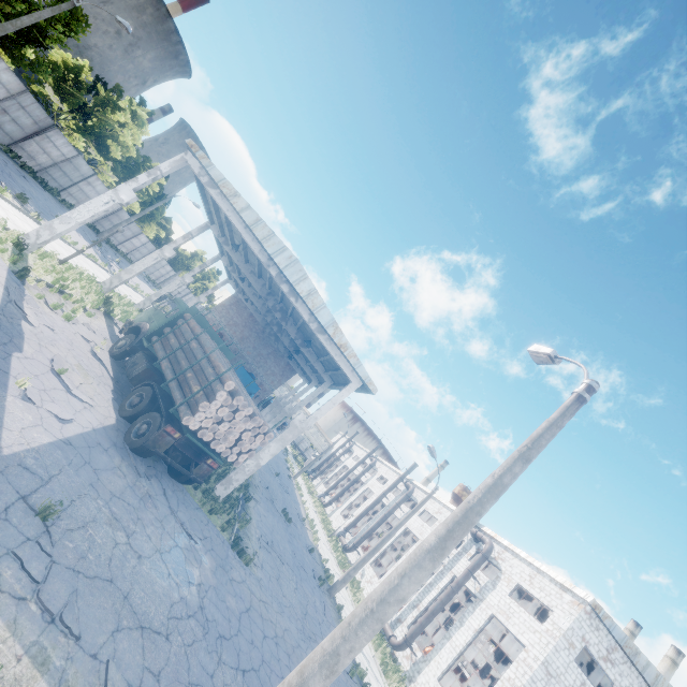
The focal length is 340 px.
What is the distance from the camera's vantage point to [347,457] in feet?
208

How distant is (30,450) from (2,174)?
2100 centimetres

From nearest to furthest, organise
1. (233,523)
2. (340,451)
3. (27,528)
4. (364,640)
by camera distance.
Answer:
(364,640)
(27,528)
(233,523)
(340,451)

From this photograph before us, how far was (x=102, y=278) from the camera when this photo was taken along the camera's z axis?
23672 mm

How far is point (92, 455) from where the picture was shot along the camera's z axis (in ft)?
28.0

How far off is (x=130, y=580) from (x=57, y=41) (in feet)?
102

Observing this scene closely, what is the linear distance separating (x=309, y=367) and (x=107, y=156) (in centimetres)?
2556

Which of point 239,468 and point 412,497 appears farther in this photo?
point 412,497

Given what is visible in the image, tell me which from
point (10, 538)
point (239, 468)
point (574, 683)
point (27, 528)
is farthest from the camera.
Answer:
point (574, 683)

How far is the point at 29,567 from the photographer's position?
5125mm

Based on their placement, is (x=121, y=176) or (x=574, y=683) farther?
(x=121, y=176)

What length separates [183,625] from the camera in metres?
7.28

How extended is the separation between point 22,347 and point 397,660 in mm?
27737

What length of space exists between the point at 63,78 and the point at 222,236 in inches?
655

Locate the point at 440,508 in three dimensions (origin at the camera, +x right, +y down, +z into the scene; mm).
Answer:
(9695, 16444, 34281)

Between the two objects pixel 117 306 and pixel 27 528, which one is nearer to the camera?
pixel 27 528

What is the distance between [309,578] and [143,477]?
1295 centimetres

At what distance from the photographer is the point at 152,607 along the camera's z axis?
270 inches

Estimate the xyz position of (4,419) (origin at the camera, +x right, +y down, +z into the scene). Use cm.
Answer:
(-667, 149, 677)

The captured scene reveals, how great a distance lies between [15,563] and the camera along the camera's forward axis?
198 inches

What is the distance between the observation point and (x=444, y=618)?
147ft

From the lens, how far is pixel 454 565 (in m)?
27.2

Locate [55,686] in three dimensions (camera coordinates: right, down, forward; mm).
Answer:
(-3694, 4395, 4402)
